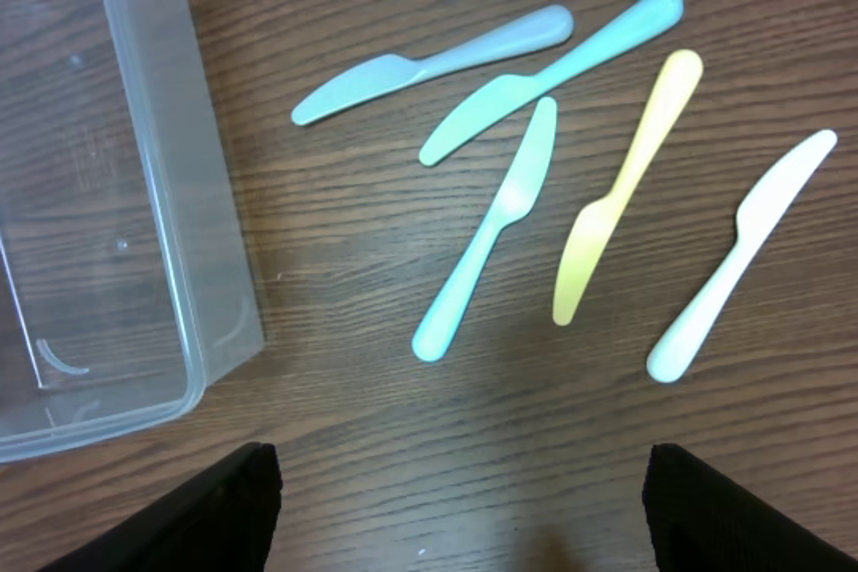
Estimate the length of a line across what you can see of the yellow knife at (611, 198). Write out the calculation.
True size ≈ 16.7 cm
Opposite edges: (553, 307), (690, 51)
Size in the image = √((690 − 553)² + (307 − 51)²) = 290 px
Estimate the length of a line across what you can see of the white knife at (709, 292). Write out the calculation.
True size ≈ 16.8 cm
Opposite edges: (653, 378), (813, 136)
Size in the image = √((813 − 653)² + (378 − 136)²) = 290 px
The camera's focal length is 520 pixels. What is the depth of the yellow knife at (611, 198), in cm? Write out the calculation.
Depth = focal length × true size / size in the image = 520 × 16.7 / 290 = 29.9 cm
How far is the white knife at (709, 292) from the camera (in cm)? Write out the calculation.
Depth = focal length × true size / size in the image = 520 × 16.8 / 290 = 30.1 cm
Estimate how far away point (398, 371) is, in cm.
32.5
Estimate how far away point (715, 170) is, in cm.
30.2
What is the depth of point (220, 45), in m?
0.32
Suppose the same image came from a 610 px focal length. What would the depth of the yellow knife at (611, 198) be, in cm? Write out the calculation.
Depth = focal length × true size / size in the image = 610 × 16.7 / 290 = 35.1 cm
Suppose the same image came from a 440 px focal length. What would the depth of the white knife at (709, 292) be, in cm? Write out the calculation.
Depth = focal length × true size / size in the image = 440 × 16.8 / 290 = 25.5 cm
